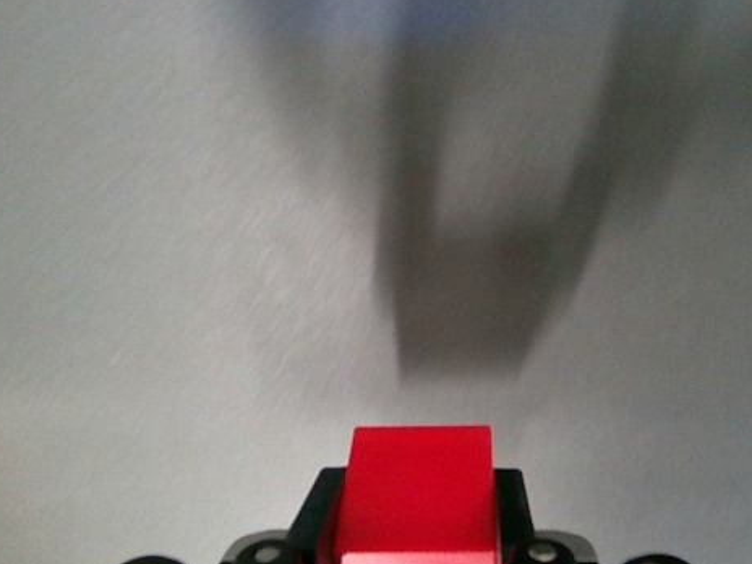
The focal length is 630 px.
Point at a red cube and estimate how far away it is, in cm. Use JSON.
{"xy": [417, 534], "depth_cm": 13.4}
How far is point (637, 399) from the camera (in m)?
0.205
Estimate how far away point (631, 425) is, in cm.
21.3
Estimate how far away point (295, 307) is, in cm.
17.7
